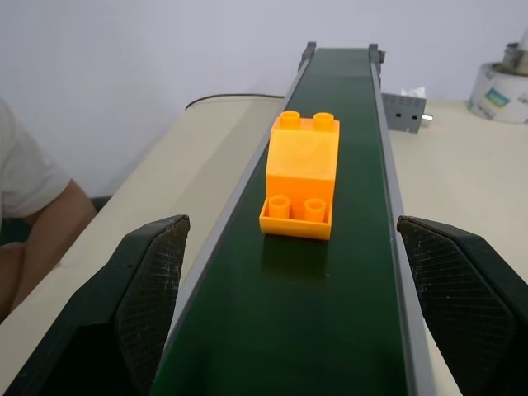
**Question:** From this photo, how wide is the block?
A: 2 inches B: 1 inch
**Answer:** B

**Question:** Please estimate the real-world length of the block, taking its longest visible dimension.
A: 9 inches B: 2 inches C: 5 inches
**Answer:** B

**Question:** How much distance separates the camera from the block?
A: 6 inches B: 3 inches
**Answer:** A

